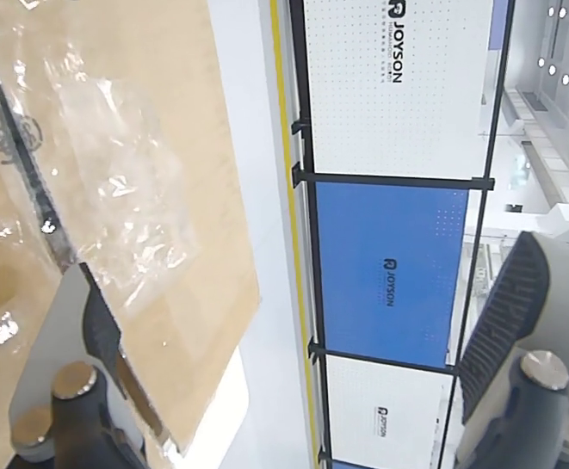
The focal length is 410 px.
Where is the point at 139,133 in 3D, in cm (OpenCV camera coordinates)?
(-5.7, -3.9, 16.8)

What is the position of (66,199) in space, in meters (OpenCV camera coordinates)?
(-0.071, -0.011, 0.141)

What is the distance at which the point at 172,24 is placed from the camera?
0.18 metres

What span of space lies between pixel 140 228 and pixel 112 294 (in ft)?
0.09

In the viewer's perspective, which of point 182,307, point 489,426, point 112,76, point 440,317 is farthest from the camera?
point 440,317

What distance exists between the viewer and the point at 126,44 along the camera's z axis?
15.6cm

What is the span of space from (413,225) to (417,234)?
6.5 centimetres

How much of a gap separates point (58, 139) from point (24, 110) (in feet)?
0.04

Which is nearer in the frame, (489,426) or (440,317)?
(489,426)

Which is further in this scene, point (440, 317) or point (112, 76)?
point (440, 317)

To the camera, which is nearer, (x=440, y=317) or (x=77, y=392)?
(x=77, y=392)

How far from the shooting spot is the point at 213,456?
0.57m

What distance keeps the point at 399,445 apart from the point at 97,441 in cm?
392.5

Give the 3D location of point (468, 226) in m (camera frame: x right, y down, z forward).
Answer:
(1.123, -0.028, 2.448)

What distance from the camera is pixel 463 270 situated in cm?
259.8

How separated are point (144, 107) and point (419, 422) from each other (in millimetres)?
3666

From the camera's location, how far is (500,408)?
69 mm

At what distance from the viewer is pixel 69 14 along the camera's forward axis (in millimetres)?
132

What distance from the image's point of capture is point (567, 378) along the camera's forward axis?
2.69 inches

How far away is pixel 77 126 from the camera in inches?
5.53

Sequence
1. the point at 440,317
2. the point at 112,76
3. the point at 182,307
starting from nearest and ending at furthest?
the point at 112,76
the point at 182,307
the point at 440,317

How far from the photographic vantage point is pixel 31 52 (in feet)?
0.40

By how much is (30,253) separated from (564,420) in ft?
0.46
